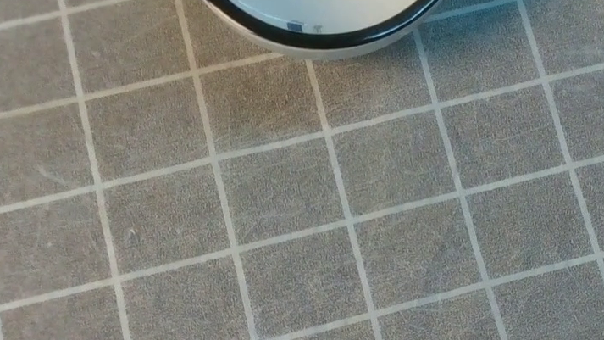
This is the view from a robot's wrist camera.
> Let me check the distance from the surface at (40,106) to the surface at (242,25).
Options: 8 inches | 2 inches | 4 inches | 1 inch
4 inches
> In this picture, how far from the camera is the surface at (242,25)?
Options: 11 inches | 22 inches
11 inches
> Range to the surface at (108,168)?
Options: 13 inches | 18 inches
13 inches
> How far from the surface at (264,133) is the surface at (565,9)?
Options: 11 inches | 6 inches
6 inches
